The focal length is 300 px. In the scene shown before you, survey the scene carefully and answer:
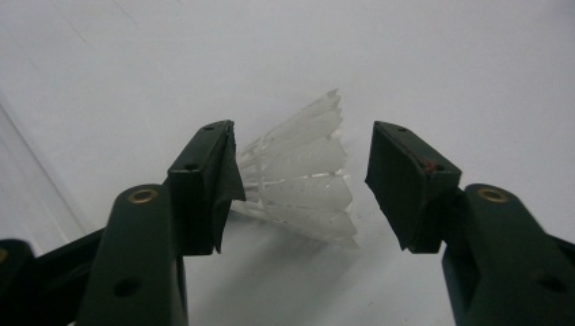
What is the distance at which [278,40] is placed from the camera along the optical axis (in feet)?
0.60

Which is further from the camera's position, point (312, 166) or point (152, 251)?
point (312, 166)

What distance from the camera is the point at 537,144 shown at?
160 millimetres

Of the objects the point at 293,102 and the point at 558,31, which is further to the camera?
the point at 558,31

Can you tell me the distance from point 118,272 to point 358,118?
138mm

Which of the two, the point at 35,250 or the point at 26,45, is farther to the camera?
the point at 26,45

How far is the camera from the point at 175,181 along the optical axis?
0.245ft

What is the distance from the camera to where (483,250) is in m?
0.06

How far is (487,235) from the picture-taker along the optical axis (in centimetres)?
6.2

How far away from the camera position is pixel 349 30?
0.19m

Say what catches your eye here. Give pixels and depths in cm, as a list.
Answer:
- shuttlecock (299, 179): 10.0 cm

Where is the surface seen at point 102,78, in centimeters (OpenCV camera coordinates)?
(-10.8, -4.9, 16.9)

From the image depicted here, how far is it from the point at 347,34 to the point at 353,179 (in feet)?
0.32

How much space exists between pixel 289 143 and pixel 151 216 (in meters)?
0.05

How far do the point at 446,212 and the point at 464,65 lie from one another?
0.457 ft

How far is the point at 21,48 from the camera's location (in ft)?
0.58

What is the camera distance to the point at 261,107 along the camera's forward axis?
6.48 inches

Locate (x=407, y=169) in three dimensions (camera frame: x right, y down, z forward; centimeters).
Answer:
(3.5, 0.2, 8.5)
